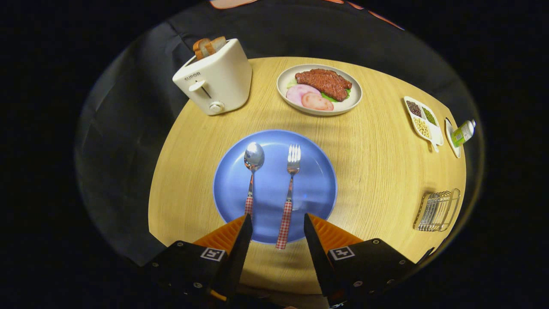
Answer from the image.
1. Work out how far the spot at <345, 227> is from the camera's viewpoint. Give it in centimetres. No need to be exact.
18 centimetres
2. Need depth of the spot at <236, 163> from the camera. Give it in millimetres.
242 millimetres
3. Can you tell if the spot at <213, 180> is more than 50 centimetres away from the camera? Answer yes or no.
No
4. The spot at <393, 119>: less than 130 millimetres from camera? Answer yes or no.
No
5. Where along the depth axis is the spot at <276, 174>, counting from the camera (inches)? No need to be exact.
9 inches
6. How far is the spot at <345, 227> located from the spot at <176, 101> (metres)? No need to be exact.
0.80 metres
